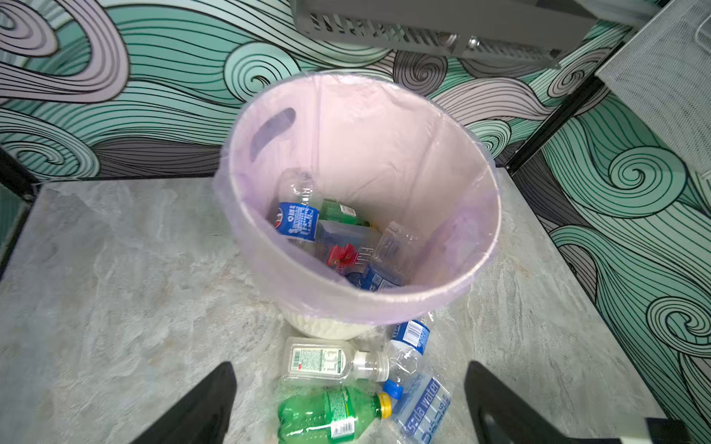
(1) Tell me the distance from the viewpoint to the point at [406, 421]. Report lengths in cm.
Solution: 34.7
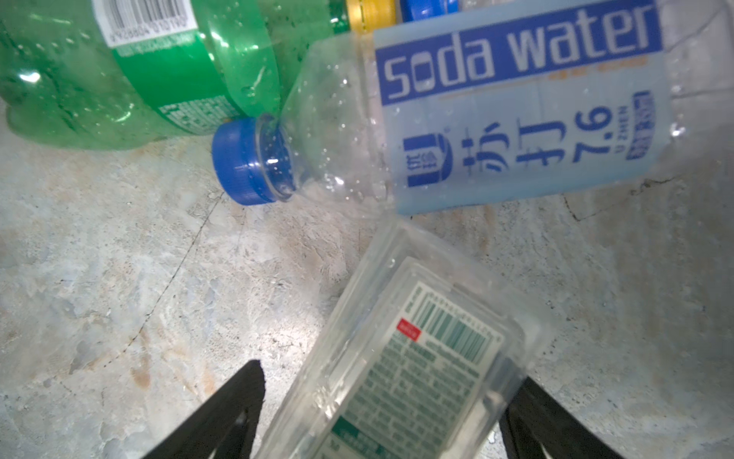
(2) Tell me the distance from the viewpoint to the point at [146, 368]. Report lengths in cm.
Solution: 14.0
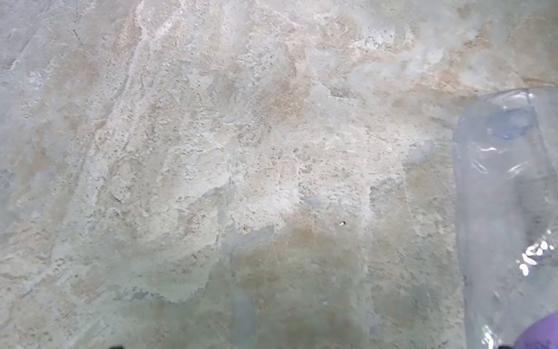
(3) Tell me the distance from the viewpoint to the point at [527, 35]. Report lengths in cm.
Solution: 22.4
